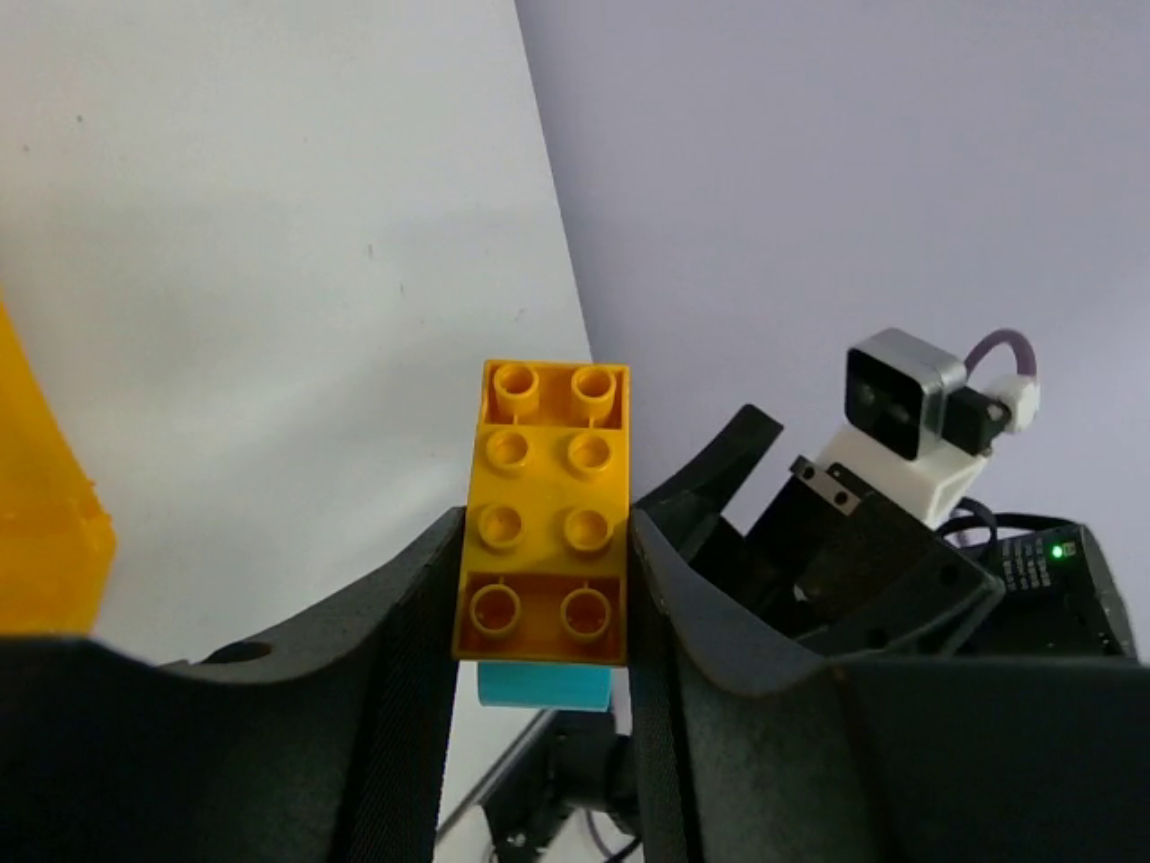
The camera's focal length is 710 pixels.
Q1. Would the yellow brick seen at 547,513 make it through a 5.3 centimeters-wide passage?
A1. yes

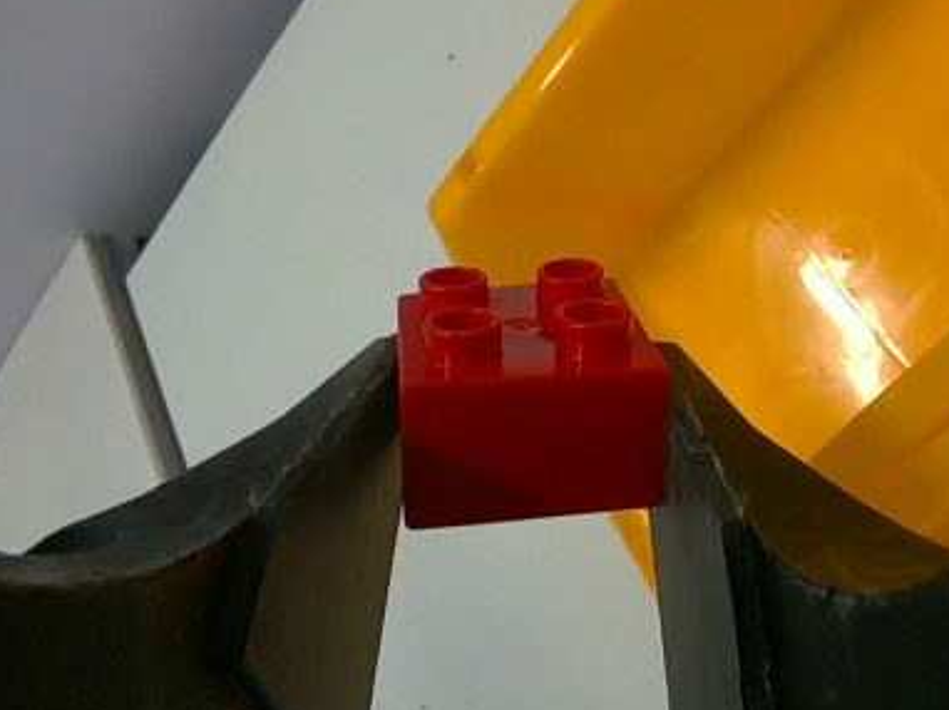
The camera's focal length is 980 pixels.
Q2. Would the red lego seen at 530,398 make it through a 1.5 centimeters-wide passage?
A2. no

